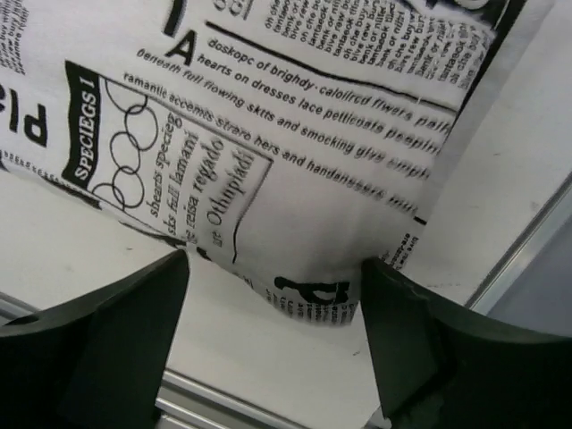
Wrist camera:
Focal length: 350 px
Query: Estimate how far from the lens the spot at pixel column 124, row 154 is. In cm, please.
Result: 16.2 cm
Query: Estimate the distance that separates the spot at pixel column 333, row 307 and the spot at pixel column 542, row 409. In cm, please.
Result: 10.9 cm
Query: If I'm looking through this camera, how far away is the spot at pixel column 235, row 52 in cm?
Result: 13.5 cm
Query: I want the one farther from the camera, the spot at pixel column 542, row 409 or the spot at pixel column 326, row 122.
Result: the spot at pixel column 326, row 122
